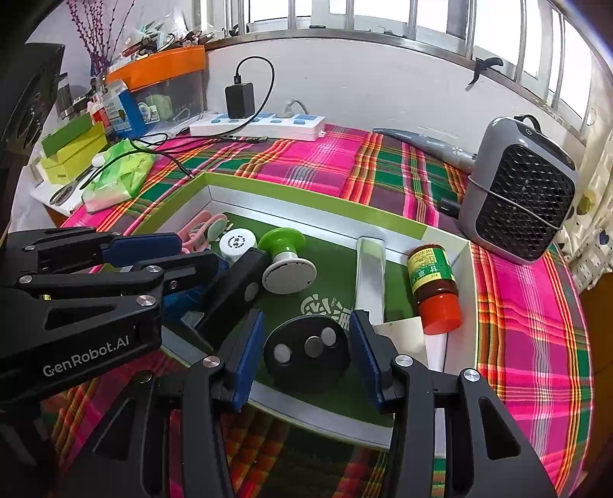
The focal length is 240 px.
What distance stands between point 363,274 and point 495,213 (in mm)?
138

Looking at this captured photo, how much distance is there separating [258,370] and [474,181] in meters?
0.226

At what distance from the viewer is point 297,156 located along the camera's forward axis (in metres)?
0.298

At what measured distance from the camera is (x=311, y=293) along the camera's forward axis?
0.157 metres

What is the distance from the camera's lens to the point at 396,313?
14.5 centimetres

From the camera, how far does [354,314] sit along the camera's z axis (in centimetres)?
11.3

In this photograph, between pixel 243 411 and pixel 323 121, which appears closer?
pixel 243 411

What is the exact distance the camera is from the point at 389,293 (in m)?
0.156

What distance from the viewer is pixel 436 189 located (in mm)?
258

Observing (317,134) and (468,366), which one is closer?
(468,366)

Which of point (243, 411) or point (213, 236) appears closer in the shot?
point (243, 411)

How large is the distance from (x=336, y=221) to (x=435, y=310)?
9.9 centimetres

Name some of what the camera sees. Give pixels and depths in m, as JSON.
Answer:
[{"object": "flat silver bar", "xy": [369, 276], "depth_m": 0.154}, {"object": "green-and-white mushroom-shaped stamp", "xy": [285, 256], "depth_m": 0.143}, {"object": "red cap", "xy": [440, 314], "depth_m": 0.119}]

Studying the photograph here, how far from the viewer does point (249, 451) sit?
0.298ft

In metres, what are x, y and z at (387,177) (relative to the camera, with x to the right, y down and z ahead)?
(0.103, -0.101, 0.271)

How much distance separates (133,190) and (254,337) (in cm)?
27.4

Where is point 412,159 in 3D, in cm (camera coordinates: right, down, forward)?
(16.7, -15.3, 31.7)

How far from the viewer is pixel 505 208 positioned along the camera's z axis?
0.147 metres
